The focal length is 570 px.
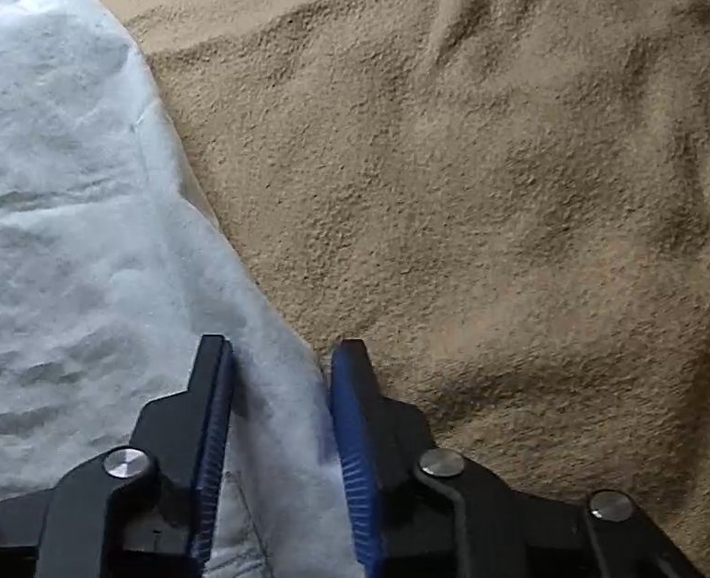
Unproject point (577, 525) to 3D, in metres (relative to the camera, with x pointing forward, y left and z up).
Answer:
(0.072, -0.033, -0.035)

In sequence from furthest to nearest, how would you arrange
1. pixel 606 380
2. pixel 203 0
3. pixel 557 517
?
1. pixel 203 0
2. pixel 606 380
3. pixel 557 517

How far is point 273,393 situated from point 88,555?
0.063 meters

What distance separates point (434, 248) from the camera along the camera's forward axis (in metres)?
0.134

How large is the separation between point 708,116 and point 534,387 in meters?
0.087

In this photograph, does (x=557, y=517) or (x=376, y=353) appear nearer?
(x=557, y=517)

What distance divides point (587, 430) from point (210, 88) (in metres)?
0.147

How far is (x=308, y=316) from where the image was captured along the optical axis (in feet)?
0.444

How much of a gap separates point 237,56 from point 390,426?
0.441 feet

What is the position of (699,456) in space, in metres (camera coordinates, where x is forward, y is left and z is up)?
(0.100, -0.073, -0.037)

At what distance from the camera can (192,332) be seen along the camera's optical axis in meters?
0.130

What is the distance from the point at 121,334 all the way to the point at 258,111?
7.7cm

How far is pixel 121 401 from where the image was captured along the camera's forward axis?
0.427 ft

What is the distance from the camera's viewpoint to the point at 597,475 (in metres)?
0.105

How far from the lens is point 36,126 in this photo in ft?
0.483

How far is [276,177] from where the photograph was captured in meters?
0.152

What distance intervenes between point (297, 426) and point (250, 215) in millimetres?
62

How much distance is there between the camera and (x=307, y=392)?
0.390 ft

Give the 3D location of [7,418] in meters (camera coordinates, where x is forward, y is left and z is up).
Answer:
(0.130, 0.091, -0.038)

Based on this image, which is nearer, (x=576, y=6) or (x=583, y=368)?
(x=583, y=368)

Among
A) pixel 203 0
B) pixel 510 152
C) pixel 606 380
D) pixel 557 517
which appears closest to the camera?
pixel 557 517

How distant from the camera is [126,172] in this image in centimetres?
14.4
